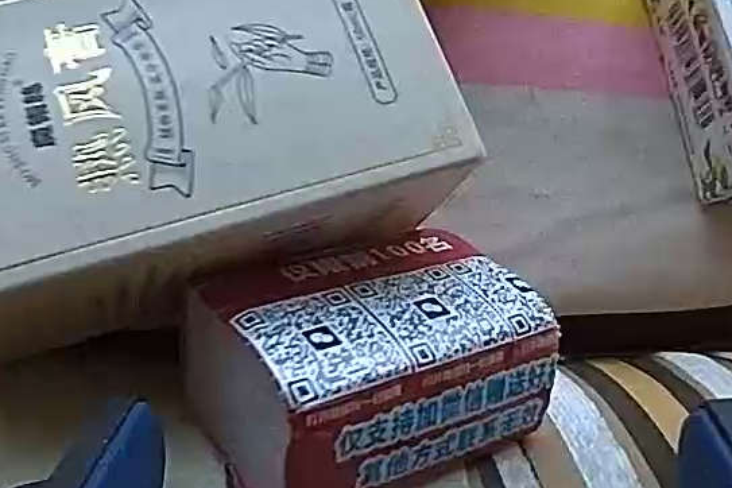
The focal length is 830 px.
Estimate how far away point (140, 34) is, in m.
0.126
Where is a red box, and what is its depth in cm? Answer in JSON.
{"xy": [345, 372], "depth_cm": 12.2}
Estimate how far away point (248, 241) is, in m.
0.130
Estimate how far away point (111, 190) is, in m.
0.116
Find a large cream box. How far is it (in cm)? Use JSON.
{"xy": [97, 135], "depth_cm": 11.8}
